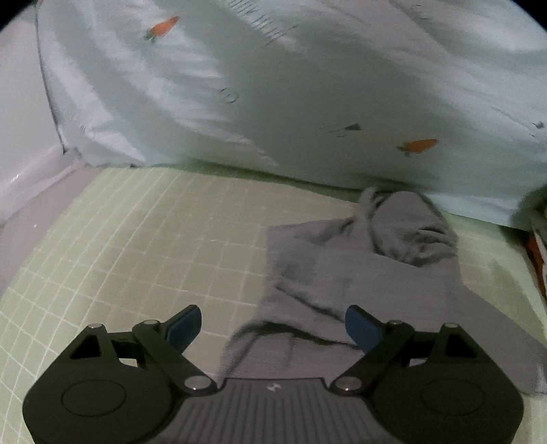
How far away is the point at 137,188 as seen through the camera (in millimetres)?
433

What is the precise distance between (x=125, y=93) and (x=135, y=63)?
0.067 meters

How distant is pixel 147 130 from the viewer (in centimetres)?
42.0

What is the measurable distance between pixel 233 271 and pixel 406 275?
230 mm

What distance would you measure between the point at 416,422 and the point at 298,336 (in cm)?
22.0

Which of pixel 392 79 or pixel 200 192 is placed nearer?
pixel 392 79

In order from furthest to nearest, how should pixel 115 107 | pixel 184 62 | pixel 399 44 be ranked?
pixel 115 107 → pixel 184 62 → pixel 399 44

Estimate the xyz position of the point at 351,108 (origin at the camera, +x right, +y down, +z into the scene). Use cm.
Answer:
(11.5, -20.2, 32.8)

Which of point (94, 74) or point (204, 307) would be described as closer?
point (204, 307)

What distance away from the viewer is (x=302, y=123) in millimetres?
368

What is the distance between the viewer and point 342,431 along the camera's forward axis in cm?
4.2

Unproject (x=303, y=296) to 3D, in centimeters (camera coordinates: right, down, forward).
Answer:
(3.4, 5.9, 28.9)

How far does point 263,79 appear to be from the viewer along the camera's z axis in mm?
313

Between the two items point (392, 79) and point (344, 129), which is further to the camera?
point (344, 129)

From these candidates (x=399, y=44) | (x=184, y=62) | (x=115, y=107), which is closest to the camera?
(x=399, y=44)

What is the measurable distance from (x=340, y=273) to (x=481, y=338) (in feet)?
0.816

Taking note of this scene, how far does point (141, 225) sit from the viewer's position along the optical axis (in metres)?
0.360

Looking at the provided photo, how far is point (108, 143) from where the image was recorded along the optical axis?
0.448m

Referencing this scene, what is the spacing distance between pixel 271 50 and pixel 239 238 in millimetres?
268

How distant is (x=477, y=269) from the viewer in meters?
0.371

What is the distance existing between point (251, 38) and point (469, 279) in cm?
50.9

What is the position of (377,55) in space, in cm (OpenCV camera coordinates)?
(13.8, -25.1, 25.0)

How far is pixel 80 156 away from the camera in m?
0.489
